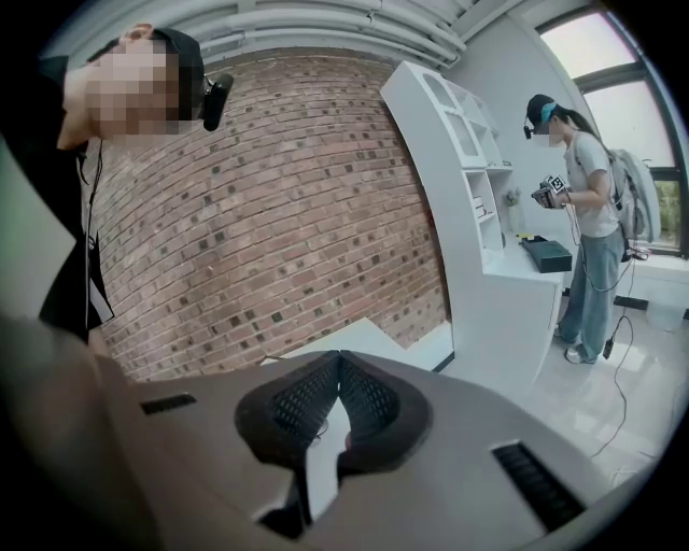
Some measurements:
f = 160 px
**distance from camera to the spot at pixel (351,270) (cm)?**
approximately 76.4cm

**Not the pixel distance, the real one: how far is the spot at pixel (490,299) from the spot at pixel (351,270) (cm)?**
approximately 73.3cm

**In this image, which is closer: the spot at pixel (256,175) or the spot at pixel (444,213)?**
the spot at pixel (256,175)

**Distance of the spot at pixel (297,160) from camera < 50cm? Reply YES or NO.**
NO

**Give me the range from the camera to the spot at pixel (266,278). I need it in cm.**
approximately 64.9cm

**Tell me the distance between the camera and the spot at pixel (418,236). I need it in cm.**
approximately 87.6cm

